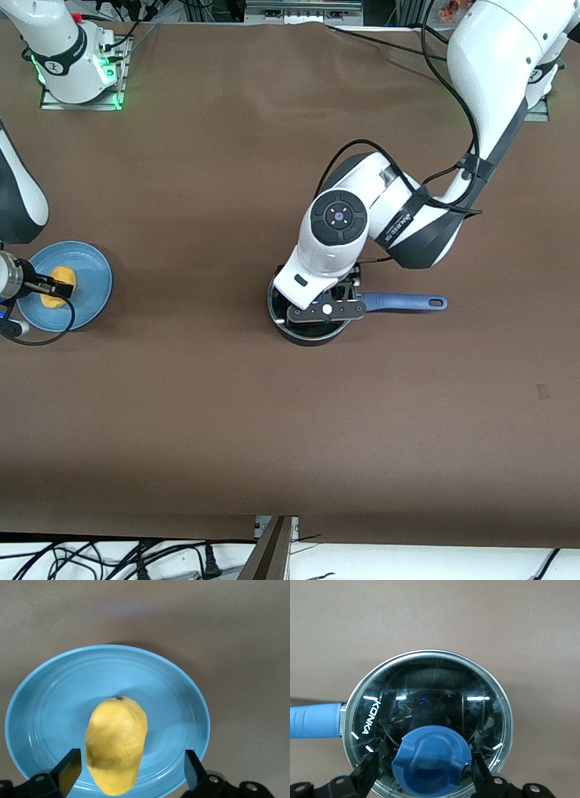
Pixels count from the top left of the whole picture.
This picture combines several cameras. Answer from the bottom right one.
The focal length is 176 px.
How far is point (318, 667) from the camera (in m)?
0.244
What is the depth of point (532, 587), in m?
0.239
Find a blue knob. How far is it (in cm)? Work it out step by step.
Pixel: (431, 759)
Endpoints: (399, 747), (461, 774)
Size in the image = √((461 - 399)² + (774 - 747)²) = 68 px
Real size ≈ 5.0 cm
Distance = focal length · real size / size in the image = 176 · 5.0 / 68 = 12.9 cm
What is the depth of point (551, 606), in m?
0.245
